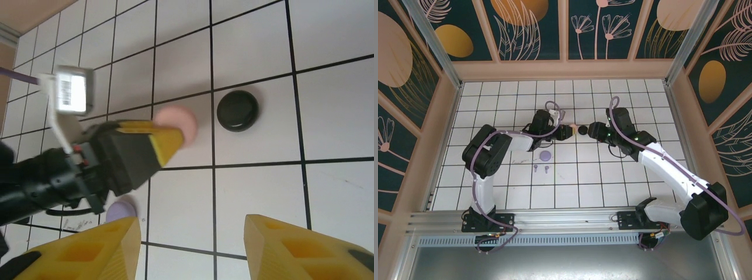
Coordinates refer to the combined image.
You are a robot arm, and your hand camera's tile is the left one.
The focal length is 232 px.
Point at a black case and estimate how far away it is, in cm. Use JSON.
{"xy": [238, 110], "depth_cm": 26.2}
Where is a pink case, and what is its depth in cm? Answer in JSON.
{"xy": [178, 119], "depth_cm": 23.8}
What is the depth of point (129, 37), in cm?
41.1
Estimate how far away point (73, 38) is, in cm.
50.7
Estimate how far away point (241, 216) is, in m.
0.257
